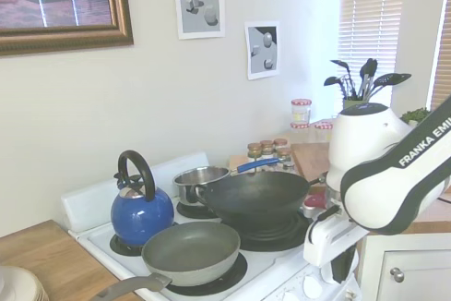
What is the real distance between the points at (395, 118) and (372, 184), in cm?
13.8
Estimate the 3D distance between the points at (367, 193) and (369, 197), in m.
0.005
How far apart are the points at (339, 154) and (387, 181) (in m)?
0.136
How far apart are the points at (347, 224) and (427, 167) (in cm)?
23.2
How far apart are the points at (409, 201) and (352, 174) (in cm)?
7.5
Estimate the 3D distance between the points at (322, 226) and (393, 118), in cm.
19.4
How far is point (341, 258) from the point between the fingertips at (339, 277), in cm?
7.3
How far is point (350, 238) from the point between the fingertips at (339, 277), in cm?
11.6
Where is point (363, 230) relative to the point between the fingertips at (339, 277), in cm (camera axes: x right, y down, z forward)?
2.3, -10.0, -5.7
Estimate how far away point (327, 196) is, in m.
0.610
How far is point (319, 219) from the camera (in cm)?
57.7
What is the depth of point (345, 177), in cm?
48.3
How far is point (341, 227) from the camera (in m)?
0.601
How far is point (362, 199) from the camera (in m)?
0.450
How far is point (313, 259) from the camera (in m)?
0.604
